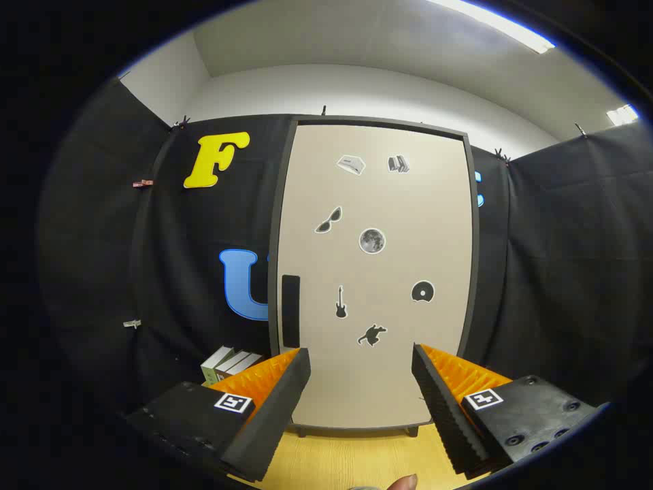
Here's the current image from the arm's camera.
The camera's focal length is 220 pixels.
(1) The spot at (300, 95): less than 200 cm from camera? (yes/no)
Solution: yes
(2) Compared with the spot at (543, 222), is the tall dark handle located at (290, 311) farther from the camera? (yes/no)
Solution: no
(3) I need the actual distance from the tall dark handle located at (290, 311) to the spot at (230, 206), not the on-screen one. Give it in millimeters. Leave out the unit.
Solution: 622
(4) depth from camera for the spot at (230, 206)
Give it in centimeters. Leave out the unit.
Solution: 78.9
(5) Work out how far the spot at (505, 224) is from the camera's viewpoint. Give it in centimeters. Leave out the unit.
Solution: 88.4
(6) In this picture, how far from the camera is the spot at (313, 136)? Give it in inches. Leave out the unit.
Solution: 13.9
